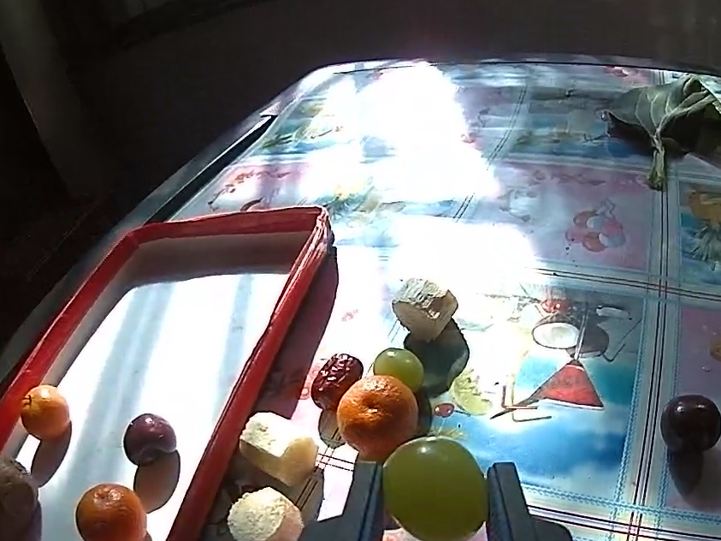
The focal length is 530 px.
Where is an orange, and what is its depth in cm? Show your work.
Position in the image: (377, 415)
Edges: (345, 440), (409, 389)
Apparent size = √((409 − 345)² + (440 − 389)²) = 82 px
Actual size ≈ 3.6 cm
Distance = focal length × actual size ÷ apparent size = 530 × 3.6 ÷ 82 = 23.3 cm
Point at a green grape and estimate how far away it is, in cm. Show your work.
Position in the image: (434, 480)
Edges: (395, 449), (476, 530)
Apparent size = √((476 − 395)² + (530 − 449)²) = 115 px
Actual size ≈ 2.6 cm
Distance = focal length × actual size ÷ apparent size = 530 × 2.6 ÷ 115 = 12.0 cm
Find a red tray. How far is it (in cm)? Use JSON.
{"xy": [178, 326], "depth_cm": 33.5}
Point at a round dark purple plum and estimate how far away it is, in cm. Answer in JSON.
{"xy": [691, 423], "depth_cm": 20.1}
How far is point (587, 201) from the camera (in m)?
0.358
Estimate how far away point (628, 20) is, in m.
1.012
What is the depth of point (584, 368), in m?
0.257
